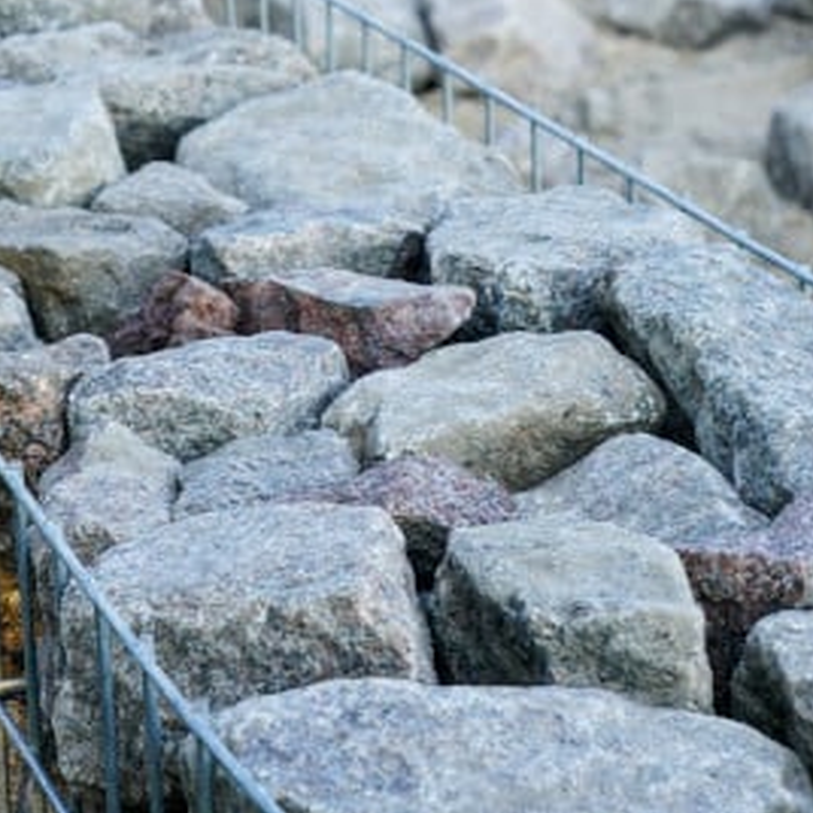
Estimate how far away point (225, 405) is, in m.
3.482
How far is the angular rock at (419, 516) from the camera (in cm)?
321.1
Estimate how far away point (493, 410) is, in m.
3.473
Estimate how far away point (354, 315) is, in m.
3.695
